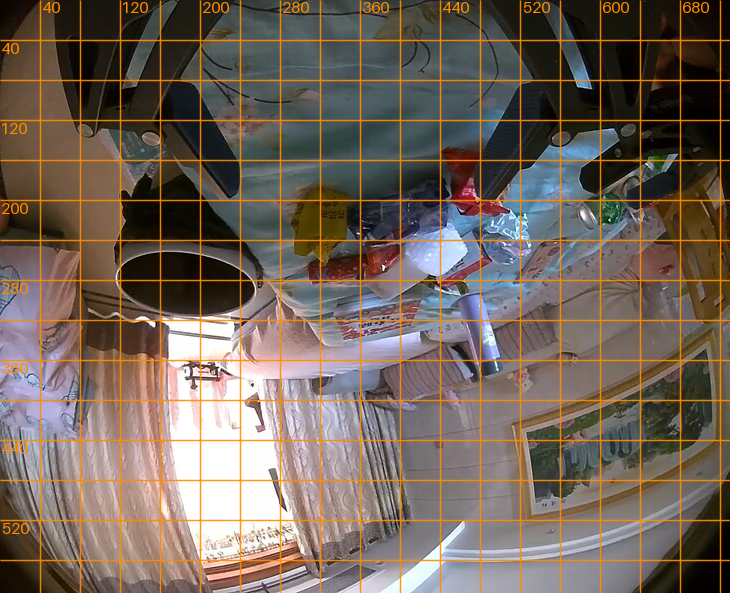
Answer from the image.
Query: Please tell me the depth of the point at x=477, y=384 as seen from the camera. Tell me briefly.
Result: 2.24 m.
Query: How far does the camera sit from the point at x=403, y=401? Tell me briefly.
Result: Its depth is about 2.47 m.
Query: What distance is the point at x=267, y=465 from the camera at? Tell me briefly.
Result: Looks like 2.70 m.
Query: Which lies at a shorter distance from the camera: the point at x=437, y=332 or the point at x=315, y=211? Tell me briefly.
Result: Should be the point at x=315, y=211.
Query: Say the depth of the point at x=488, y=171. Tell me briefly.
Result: Around 0.09 m.
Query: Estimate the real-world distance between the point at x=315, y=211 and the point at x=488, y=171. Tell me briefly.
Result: ~0.18 m
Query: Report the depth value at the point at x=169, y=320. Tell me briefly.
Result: Somewhere near 1.61 m.
